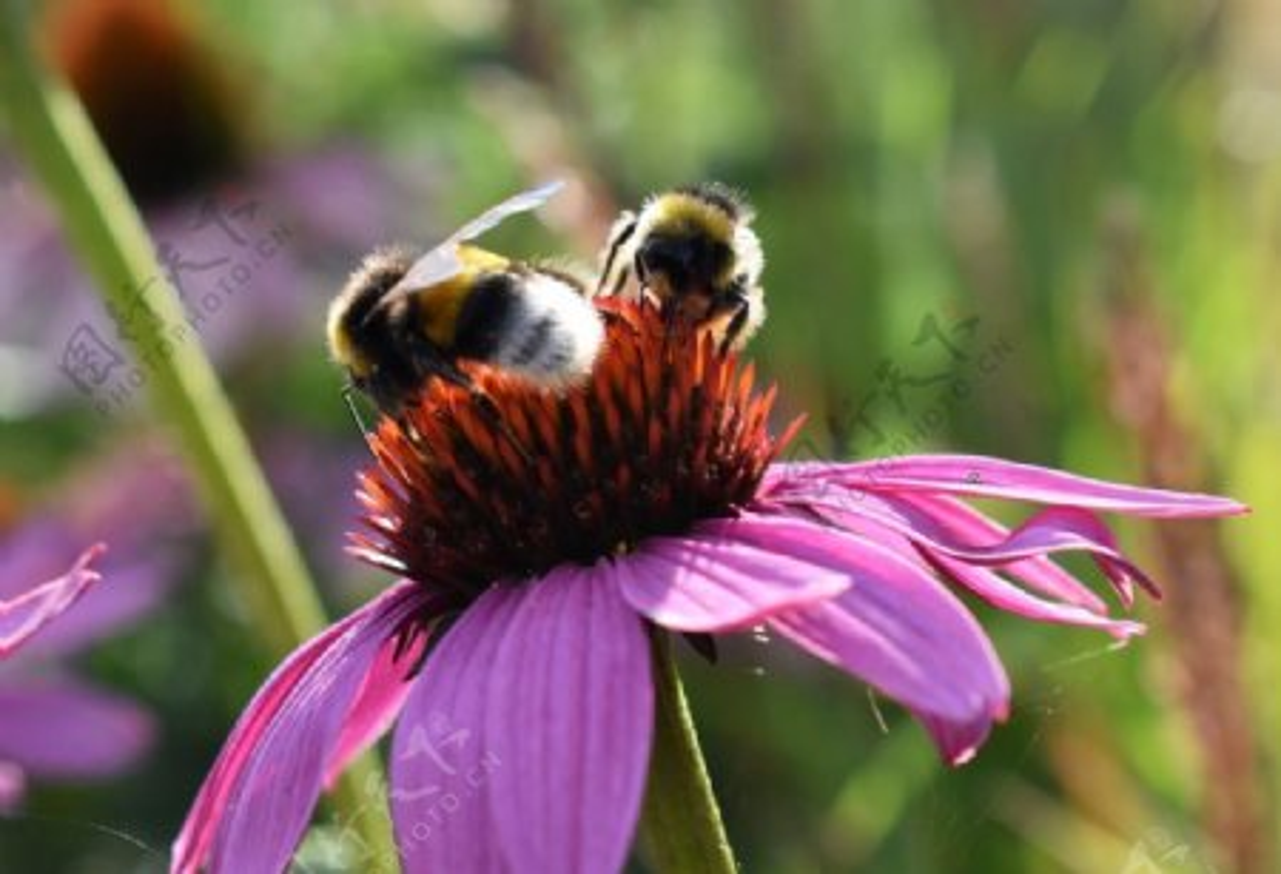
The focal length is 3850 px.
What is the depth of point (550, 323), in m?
0.274
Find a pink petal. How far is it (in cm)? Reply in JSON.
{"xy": [1009, 485], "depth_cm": 26.8}
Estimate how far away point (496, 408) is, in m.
0.282
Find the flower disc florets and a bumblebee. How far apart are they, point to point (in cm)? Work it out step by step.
Flower disc florets: pixel (565, 462), depth: about 27.8 cm
Bumblebee: pixel (462, 317), depth: about 27.4 cm
Offset across the image: about 1.3 cm
Depth offset = 27.8 - 27.4 = 0.4 cm
Distance = sqrt(offset across the image^2 + depth offset^2) = sqrt(1.3^2 + 0.4^2) = 1.4 cm
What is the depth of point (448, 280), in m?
0.275
